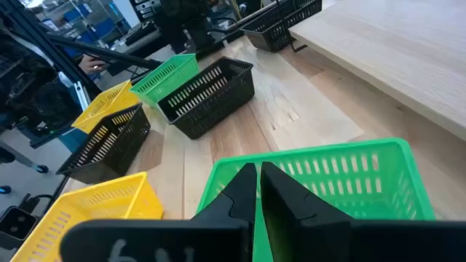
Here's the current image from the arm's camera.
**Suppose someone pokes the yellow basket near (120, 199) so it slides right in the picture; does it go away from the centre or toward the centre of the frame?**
Toward the centre.

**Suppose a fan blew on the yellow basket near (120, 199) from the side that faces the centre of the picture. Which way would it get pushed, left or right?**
Left.

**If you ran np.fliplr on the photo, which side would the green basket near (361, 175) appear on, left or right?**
Left.

